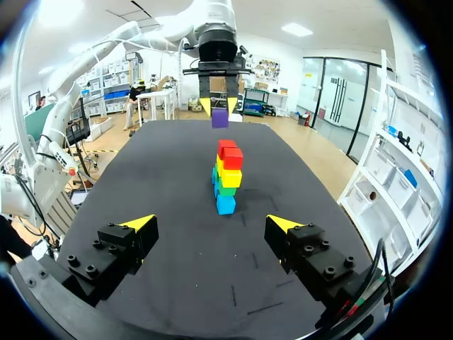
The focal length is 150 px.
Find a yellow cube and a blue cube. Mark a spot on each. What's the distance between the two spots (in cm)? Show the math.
Yellow cube: pixel (231, 177), depth ≈ 26.0 cm
Blue cube: pixel (225, 202), depth ≈ 27.8 cm
Gap in the image plane ≈ 5.0 cm
Depth gap = 27.8 - 26.0 = 1.8 cm
Straight-line distance = sqrt(gap in the image plane^2 + depth gap^2) = sqrt(5.0^2 + 1.8^2) = 5.3 cm
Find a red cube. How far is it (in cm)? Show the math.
Position in the image: (233, 157)
Edges: (233, 148), (233, 169)
Span in pixels = 169 - 148 = 21 px
Real span ≈ 3.8 cm
Distance = focal length * real span / span in pixels = 150 * 3.8 / 21 = 27.1 cm
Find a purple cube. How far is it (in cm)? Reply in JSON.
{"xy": [219, 116], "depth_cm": 26.2}
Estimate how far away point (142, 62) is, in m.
3.055
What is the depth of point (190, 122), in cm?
74.1
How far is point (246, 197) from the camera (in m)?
0.336
